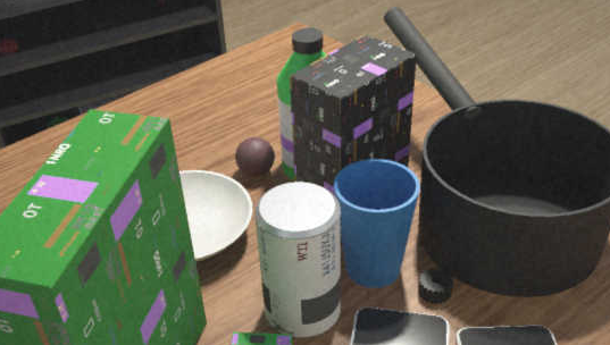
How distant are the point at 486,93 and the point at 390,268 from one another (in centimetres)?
169.6

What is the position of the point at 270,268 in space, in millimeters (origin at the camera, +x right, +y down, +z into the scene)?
(-27, 75, 565)

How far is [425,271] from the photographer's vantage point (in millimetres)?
644

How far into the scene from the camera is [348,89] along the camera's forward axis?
605mm

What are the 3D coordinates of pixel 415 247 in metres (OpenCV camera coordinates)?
(0.104, 0.072, 0.691)

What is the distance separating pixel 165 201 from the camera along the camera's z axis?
501mm

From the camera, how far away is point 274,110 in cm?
88.9

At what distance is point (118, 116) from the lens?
0.495 m

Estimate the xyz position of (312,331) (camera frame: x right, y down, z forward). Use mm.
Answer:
(7, 133, 601)

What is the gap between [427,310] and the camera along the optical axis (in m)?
0.630

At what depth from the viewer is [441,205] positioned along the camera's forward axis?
62.9 cm

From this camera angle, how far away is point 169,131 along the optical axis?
1.623ft

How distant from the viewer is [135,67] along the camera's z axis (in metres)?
1.892
